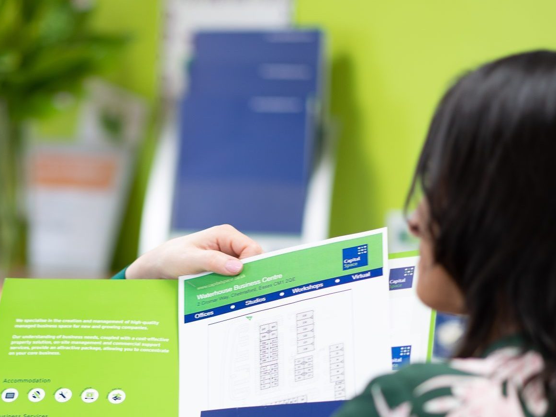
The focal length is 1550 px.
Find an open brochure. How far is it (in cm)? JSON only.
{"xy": [177, 380], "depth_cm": 159.7}
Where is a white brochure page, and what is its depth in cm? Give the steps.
Position in the image: (282, 334)
Edge pixels: (181, 400), (387, 260)
Apparent span = sqrt((387 - 181)^2 + (400 - 260)^2) = 249 px
True span: about 25.0 cm
Depth = focal length * true span / apparent span = 1550 * 25.0 / 249 = 155.6 cm
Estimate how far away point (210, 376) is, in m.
1.583
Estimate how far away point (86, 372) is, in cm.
163.2
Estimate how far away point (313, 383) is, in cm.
153.0
